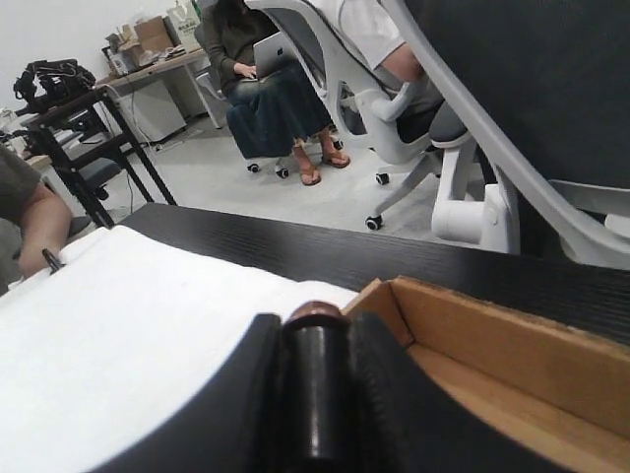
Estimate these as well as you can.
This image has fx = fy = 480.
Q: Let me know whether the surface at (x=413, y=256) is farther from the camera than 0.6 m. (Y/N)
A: N
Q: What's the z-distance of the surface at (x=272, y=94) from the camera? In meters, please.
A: roughly 2.60 m
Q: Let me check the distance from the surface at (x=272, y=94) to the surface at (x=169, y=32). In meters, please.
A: roughly 3.04 m
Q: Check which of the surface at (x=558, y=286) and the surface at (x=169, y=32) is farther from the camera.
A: the surface at (x=169, y=32)
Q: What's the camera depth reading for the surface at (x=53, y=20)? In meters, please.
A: roughly 4.72 m
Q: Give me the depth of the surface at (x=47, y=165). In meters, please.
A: roughly 1.68 m
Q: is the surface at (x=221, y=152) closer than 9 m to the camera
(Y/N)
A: Y
